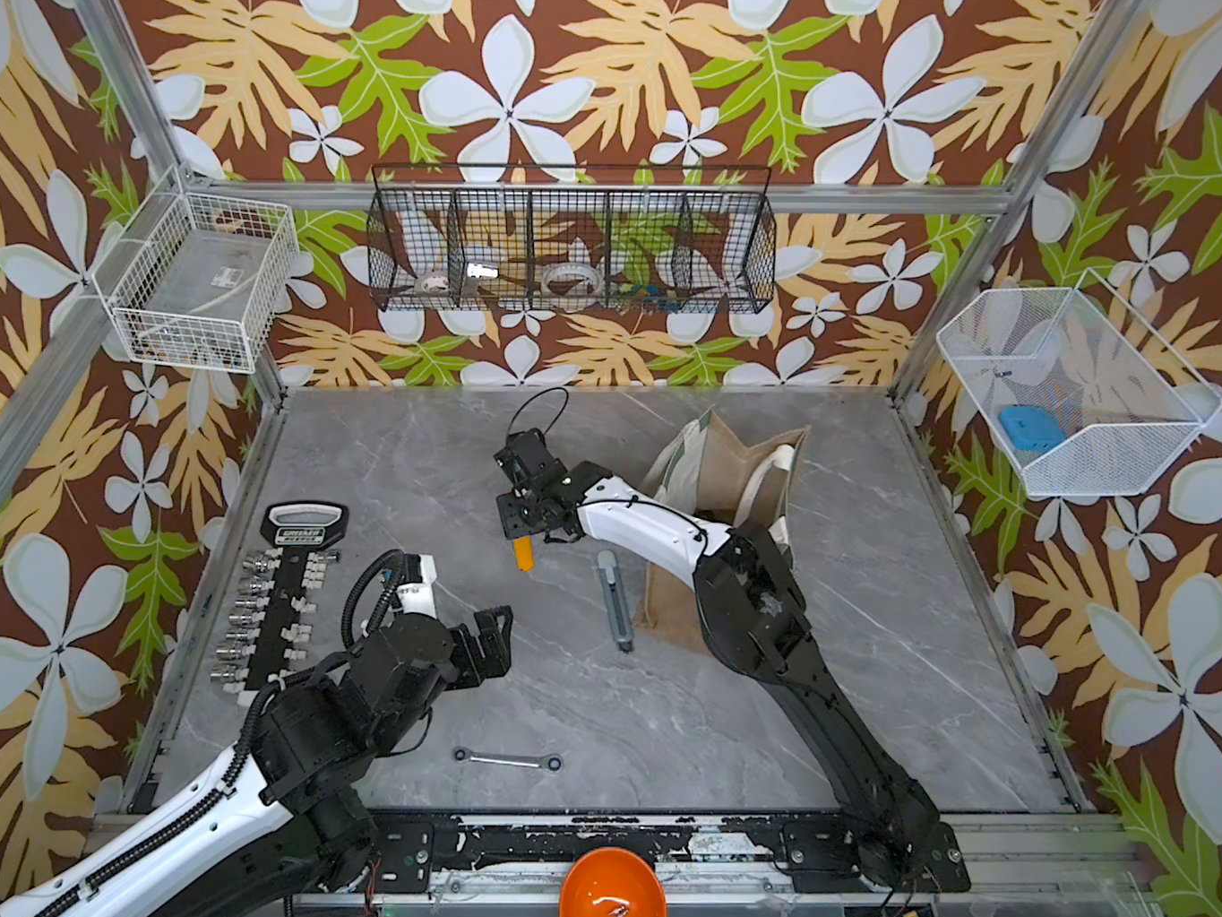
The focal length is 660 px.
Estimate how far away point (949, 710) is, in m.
0.87
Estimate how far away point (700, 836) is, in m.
0.77
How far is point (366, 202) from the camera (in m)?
0.92
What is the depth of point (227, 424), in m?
1.10
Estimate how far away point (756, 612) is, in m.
0.64
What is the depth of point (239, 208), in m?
0.92
